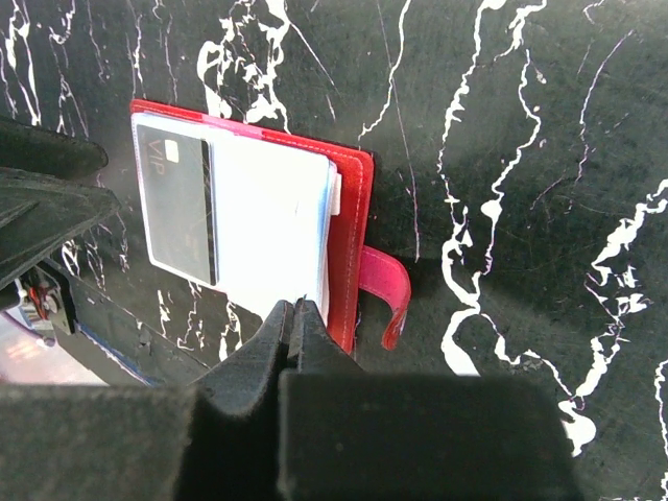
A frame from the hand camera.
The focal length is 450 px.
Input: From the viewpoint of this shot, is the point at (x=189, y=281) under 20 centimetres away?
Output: No.
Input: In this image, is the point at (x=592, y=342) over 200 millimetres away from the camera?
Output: No.
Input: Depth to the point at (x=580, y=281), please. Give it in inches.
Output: Approx. 6.1 inches.
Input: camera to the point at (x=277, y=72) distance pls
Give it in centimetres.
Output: Approx. 19.6 centimetres.
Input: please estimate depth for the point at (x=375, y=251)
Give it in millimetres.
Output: Approx. 199 millimetres.
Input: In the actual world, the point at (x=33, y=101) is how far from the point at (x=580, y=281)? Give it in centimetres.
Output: Approx. 37.7 centimetres.
